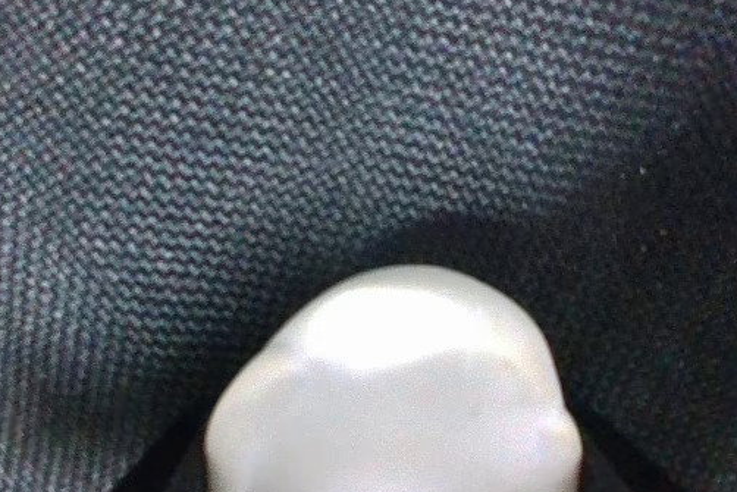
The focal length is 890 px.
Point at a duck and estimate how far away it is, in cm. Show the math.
Pixel: (394, 444)
Endpoints: (206, 434), (579, 434)
Apparent span = 579 - 206 = 373 px
True span ≈ 4.2 cm
Depth = focal length * true span / apparent span = 890 * 4.2 / 373 = 10.0 cm
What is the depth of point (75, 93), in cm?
11.7
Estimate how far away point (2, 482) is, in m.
0.14
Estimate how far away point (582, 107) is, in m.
0.11
